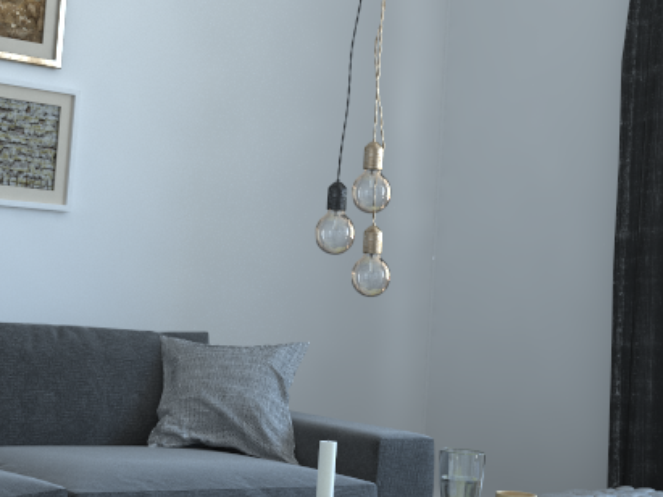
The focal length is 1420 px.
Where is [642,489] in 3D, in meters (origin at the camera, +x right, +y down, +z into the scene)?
(0.88, 0.68, 4.14)

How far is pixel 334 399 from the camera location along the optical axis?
537 centimetres

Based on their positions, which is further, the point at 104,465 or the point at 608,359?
the point at 608,359

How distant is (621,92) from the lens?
191 inches

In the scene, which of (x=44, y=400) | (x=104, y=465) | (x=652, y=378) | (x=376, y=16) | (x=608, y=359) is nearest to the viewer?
(x=104, y=465)

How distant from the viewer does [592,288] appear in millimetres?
5065

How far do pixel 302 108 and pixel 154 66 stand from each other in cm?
66

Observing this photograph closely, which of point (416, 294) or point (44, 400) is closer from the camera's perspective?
point (44, 400)

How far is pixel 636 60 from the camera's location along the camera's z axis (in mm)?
4810

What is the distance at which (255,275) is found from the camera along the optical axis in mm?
5121

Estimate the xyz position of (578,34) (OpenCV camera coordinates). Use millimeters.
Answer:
(893, -778, 5191)

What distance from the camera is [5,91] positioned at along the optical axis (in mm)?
4451

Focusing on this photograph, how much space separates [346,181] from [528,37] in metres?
0.87

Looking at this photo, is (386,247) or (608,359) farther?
(386,247)

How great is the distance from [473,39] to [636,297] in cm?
139

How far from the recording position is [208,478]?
11.9 ft

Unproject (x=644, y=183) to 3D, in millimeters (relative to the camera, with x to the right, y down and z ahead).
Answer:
(1019, -217, 4722)

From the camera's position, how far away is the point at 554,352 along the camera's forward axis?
17.0ft

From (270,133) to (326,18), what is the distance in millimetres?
516

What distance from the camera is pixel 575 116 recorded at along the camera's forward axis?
5178 millimetres

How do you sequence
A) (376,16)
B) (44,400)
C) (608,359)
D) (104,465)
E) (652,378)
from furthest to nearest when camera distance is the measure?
(376,16) → (608,359) → (652,378) → (44,400) → (104,465)

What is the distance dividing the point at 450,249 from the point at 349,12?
3.32ft

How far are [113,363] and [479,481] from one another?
155cm
